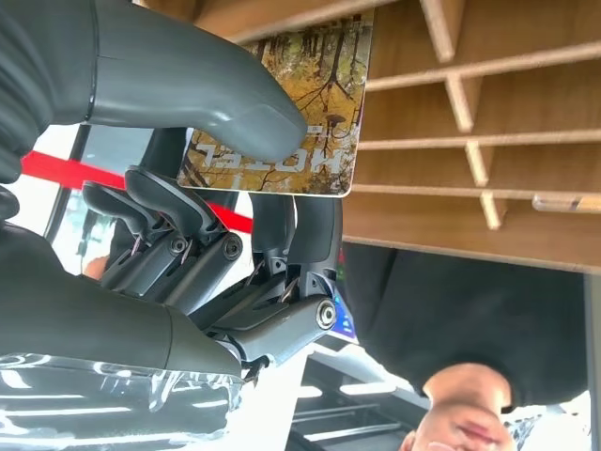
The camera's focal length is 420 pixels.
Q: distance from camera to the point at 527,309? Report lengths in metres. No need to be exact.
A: It's roughly 0.59 m from the lens.
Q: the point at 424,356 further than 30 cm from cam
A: Yes
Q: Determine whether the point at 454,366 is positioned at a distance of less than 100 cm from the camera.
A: Yes
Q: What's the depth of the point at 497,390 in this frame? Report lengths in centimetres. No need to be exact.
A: 59 cm.
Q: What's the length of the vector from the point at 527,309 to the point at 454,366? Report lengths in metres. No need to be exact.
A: That's roughly 0.13 m.
